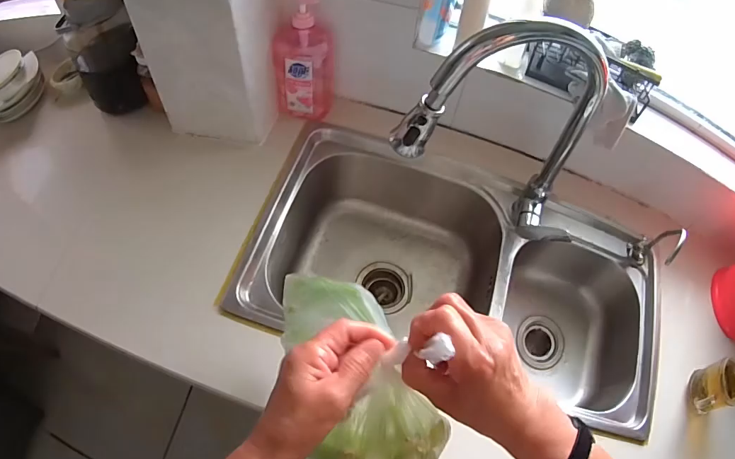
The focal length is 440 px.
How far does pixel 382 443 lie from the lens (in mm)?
312

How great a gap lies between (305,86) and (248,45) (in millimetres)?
154

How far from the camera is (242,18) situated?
0.56 metres

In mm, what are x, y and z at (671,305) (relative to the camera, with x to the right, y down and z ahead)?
(619, 130, 715)

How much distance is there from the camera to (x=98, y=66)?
69.8 centimetres

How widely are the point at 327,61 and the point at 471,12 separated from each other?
260mm

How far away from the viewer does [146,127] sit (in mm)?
798

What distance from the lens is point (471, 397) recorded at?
0.29 m

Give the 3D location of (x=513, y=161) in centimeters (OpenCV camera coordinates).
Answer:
(29.1, -13.9, 83.4)

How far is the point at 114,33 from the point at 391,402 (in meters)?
0.80

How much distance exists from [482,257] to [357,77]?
43.0cm

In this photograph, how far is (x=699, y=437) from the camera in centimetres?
58.1

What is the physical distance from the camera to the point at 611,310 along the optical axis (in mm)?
772

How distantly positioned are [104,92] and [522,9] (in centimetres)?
79.2

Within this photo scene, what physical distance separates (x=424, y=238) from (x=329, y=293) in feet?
1.70

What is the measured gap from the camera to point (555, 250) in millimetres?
868

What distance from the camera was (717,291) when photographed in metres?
0.72

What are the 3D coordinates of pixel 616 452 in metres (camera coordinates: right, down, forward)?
(0.423, 0.346, 0.564)
